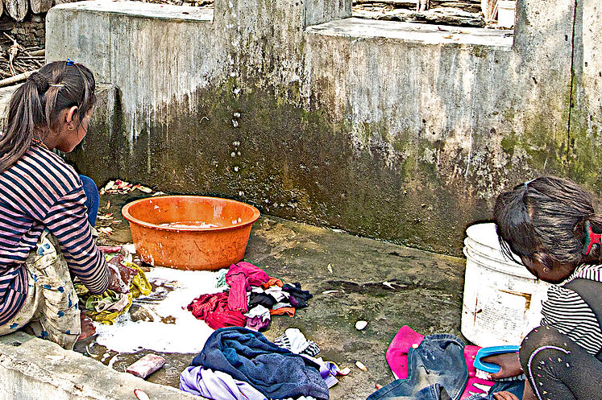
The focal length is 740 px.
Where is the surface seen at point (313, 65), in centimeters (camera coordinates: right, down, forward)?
(9, -90, 496)

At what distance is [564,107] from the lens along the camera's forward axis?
423 centimetres

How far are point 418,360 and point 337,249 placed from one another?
65.9 inches

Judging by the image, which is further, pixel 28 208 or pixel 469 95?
pixel 469 95

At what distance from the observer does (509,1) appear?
32.7ft

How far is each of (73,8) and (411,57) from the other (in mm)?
2810

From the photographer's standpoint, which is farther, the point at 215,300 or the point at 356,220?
the point at 356,220

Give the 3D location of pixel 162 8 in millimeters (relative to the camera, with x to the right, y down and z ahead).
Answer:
(-1100, -1522, 5877)

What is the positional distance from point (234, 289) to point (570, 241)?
2.09 m

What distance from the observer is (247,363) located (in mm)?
3102

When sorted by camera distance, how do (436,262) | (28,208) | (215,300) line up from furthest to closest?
(436,262)
(215,300)
(28,208)

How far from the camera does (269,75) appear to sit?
5.14 m

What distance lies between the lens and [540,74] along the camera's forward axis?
426 cm

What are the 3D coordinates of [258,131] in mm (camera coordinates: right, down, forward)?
(-303, -487, 5270)

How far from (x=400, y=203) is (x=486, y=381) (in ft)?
5.99

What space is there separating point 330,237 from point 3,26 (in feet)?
23.3

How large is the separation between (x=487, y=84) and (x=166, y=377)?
2522 millimetres

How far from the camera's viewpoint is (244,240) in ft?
15.1

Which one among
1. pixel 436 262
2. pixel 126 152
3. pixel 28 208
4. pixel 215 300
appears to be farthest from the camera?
pixel 126 152

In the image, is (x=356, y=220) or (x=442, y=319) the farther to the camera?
(x=356, y=220)

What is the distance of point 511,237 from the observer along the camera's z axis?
2457 millimetres

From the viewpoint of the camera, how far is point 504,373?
3031 mm

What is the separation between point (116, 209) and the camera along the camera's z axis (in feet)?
18.1
